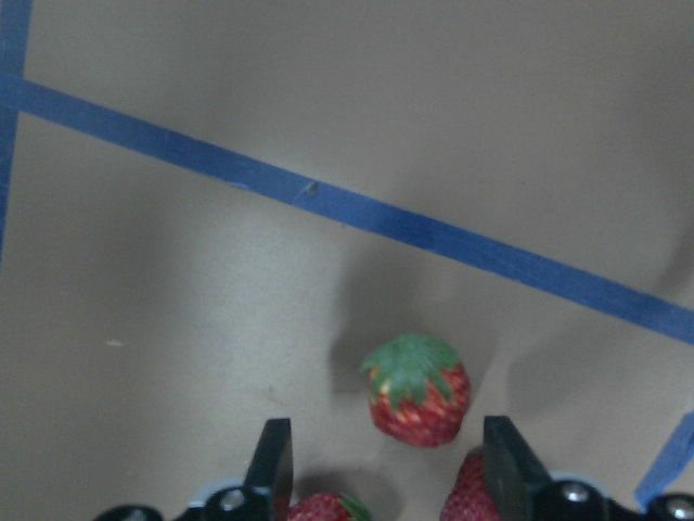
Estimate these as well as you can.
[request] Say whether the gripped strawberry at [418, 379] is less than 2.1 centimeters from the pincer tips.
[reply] no
